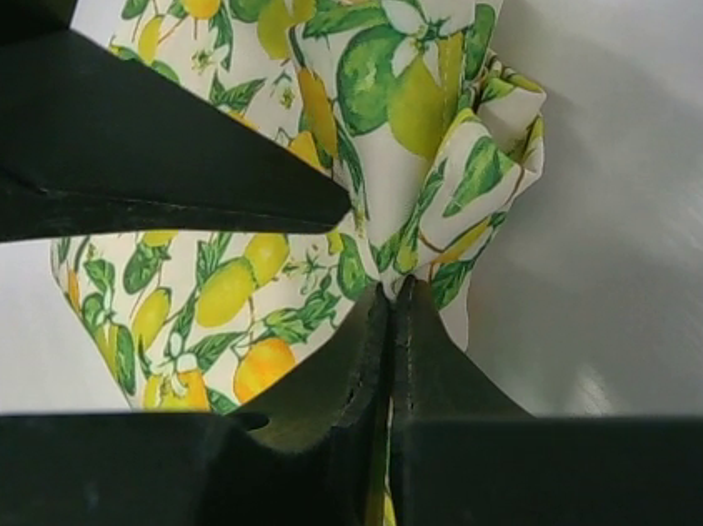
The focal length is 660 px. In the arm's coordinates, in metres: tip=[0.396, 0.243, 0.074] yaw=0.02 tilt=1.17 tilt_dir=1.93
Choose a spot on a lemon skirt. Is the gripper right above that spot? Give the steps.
Lemon skirt: pixel (385, 90)
Where the gripper would land: (497, 301)
Offset right in the image ≈ 0.012 m, after correcting for the viewing angle (in raw pixels, the point is left of the landing spot)
Offset up in the image ≈ 0.041 m
Image right, in the arm's axes = (cos(yaw), sin(yaw)) = (cos(0.02), sin(0.02)) = (1.000, 0.020)
Image up, in the arm's axes = (-sin(yaw), cos(yaw)) = (-0.020, 1.000)
Move = offset right × image right + offset up × image up = 0.012 × (1.000, 0.020) + 0.041 × (-0.020, 1.000) = (0.011, 0.041) m
New position = tip + move = (0.396, 0.243) + (0.011, 0.041) = (0.407, 0.284) m
Distance to move = √(0.011² + 0.041²) = 0.042 m
Lined up (within 0.02 m)? 0.042 ≥ 0.02, so no
